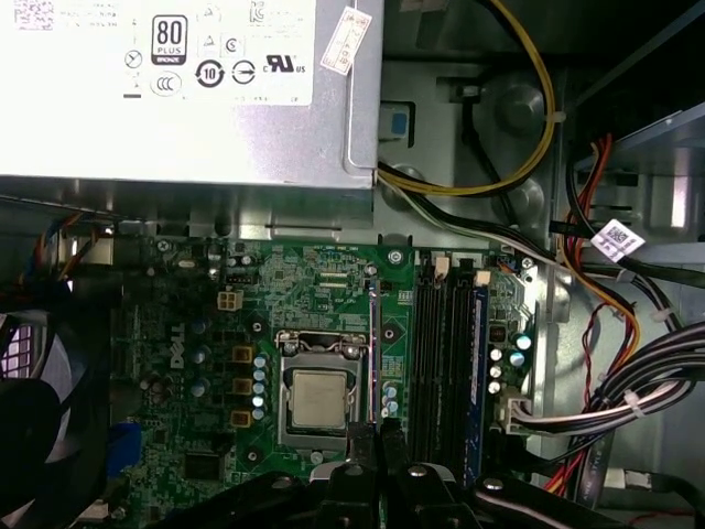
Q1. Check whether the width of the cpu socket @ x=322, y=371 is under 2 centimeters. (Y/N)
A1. N.

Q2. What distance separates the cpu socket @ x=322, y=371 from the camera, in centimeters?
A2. It's roughly 24.2 centimeters from the lens.

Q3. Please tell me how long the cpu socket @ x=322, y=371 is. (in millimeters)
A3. It comes to about 65 millimeters.

